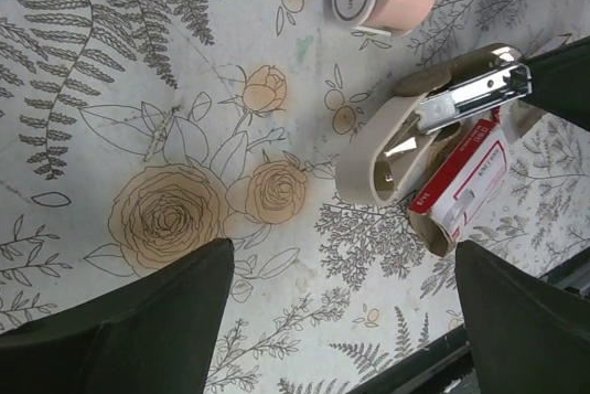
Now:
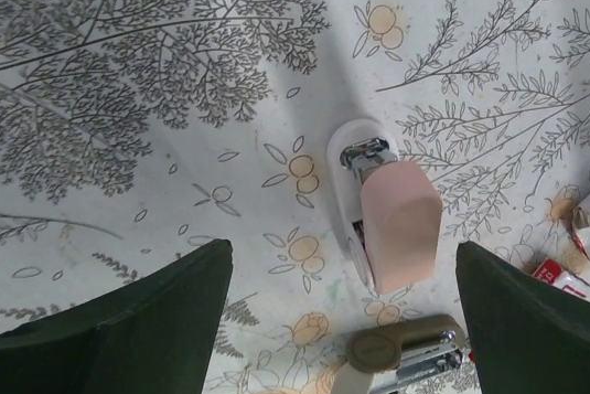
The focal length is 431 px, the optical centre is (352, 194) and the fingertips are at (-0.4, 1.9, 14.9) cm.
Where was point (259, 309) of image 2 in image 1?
[219, 24]
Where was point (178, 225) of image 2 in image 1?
out of view
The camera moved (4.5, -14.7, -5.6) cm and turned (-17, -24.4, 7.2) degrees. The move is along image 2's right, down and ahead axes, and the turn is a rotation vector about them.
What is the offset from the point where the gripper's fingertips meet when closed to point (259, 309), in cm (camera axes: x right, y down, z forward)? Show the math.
Same point in image 1: (219, 24)
Lens distortion: small
Without the rotation = (219, 24) rotated by (17, 24.4, -7.2) degrees = (370, -125)
Disparity in y = -125 - 309 = -434 px
Pixels from centre = -125 - 194 = -319 px
Depth = (focal length * move down - pixels from centre * move ahead) / disparity = (431 * (-14.7) - (-319) * (-5.6)) / (-434) = (-6335.7 - 1786.4) / (-434) = -8122.1 / (-434) = 18.7 cm
Right of the camera = (x - centre x) * depth / focal length = (259 - 352) * 18.7 / 431 = -4.0 cm
Down from the camera = (y - centre y) * depth / focal length = (309 - 194) * 18.7 / 431 = 5.0 cm
Offset = (right, down, depth) - fingertips = (-4.0, 5.0, 18.7) - (-0.4, 1.9, 14.9) = (-3.6, 3.1, 3.8) cm
Between the fingers? no
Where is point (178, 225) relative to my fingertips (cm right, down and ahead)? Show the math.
Same point in image 1: out of view, so can't triangulate
Depth: about 16.0 cm
Right of the camera = (x - centre x) * depth / focal length = (178 - 352) * 16.0 / 431 = -6.5 cm
Down from the camera = (y - centre y) * depth / focal length = (225 - 194) * 16.0 / 431 = 1.2 cm
Offset = (right, down, depth) - fingertips = (-6.5, 1.2, 16.0) - (-0.4, 1.9, 14.9) = (-6.1, -0.7, 1.1) cm
Between the fingers? no
